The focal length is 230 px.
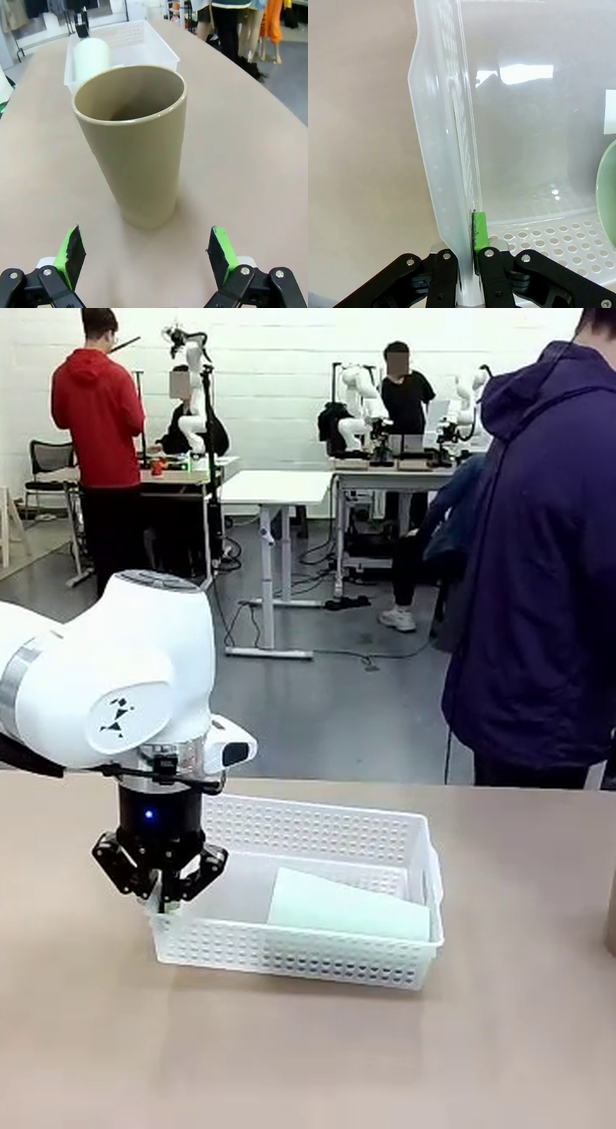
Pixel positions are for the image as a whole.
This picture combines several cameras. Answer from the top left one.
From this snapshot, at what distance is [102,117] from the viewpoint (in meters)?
0.205

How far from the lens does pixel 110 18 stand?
3.395 meters

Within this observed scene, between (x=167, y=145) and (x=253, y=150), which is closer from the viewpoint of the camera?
(x=167, y=145)

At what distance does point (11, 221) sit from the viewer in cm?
27.1

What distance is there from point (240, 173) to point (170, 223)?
12.0cm

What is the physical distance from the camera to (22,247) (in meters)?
0.244

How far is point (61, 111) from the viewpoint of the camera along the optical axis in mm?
450

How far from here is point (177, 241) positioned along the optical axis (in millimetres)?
244

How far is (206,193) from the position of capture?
0.286m

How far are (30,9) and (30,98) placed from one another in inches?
141.80

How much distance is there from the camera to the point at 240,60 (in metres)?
2.085

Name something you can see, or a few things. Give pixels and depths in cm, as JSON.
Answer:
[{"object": "basket", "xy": [130, 35], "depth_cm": 59.7}, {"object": "brown cup", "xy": [133, 148], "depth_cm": 15.1}]

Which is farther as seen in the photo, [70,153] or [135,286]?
[70,153]

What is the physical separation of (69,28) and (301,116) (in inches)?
140.22

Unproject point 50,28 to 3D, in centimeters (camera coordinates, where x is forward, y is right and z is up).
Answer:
(326.6, -171.1, 213.4)

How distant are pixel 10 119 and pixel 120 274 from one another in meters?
0.428

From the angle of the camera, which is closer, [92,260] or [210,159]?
[92,260]

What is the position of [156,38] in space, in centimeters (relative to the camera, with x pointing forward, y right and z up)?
(48.6, 0.9, 26.1)
